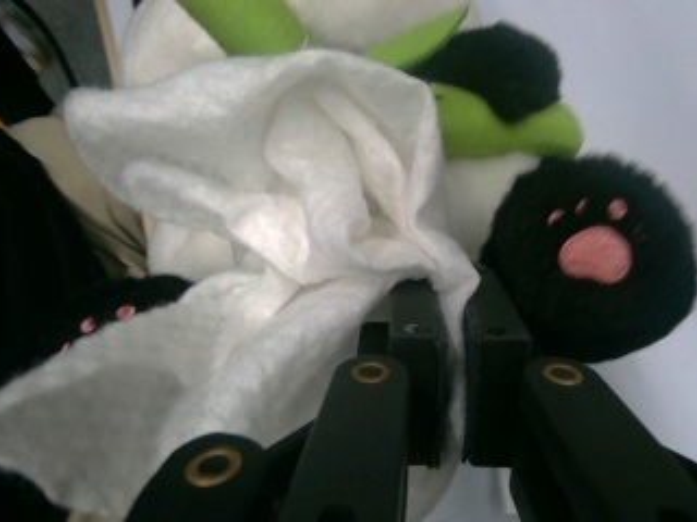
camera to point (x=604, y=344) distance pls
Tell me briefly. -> The depth of point (x=604, y=344) is 10.9 cm.
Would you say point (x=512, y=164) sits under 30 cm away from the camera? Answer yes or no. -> yes
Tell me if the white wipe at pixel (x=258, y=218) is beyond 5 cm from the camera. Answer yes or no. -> yes
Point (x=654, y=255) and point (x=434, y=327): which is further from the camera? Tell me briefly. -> Between point (x=434, y=327) and point (x=654, y=255), the one that lies farther from the camera is point (x=654, y=255).
